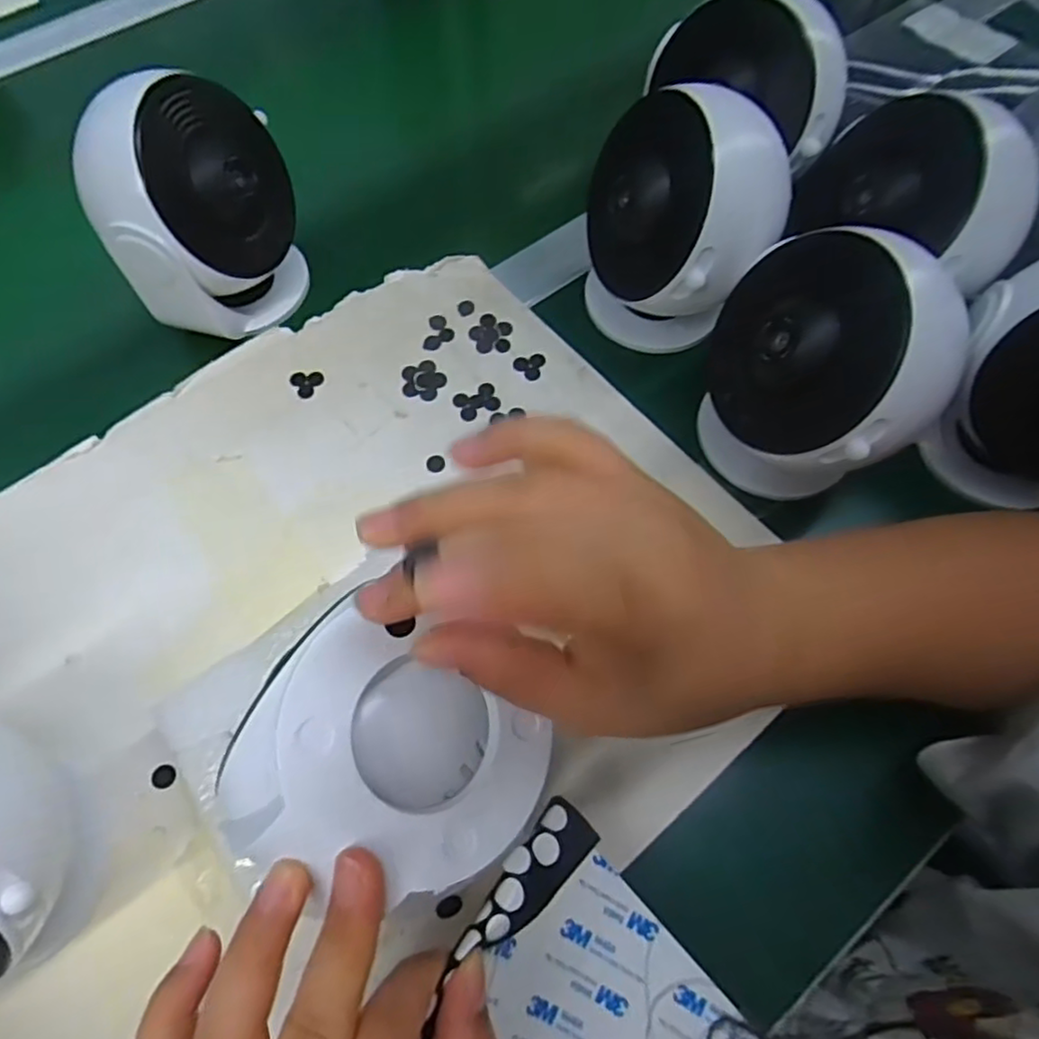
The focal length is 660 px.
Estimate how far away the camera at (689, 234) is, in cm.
35.5
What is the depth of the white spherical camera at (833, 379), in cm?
31.0
